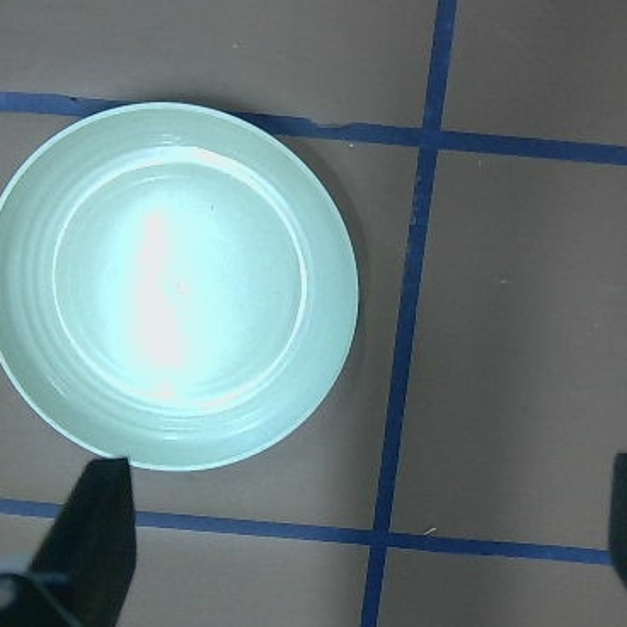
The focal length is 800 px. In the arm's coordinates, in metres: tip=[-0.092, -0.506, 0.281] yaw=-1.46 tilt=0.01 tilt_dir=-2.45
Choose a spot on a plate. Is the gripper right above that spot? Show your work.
Plate: pixel (169, 266)
Spot straight below the gripper: (344, 249)
Gap right in the image ≈ -0.095 m
Gap up in the image ≈ -0.012 m
Image right, in the arm's axes = (cos(yaw), sin(yaw)) = (cos(-1.46), sin(-1.46)) = (0.111, -0.994)
Image up, in the arm's axes = (-sin(yaw), cos(yaw)) = (0.994, 0.111)
Move = gap right * image right + gap up * image up = -0.095 * (0.111, -0.994) + (-0.012) * (0.994, 0.111) = (-0.022, 0.093) m
New position = tip + move = (-0.092, -0.506) + (-0.022, 0.093) = (-0.114, -0.413) m
Distance to move = sqrt((-0.022)^2 + 0.093^2) = 0.096 m
Lined up (within 0.02 m)? 0.096 >= 0.02, so no
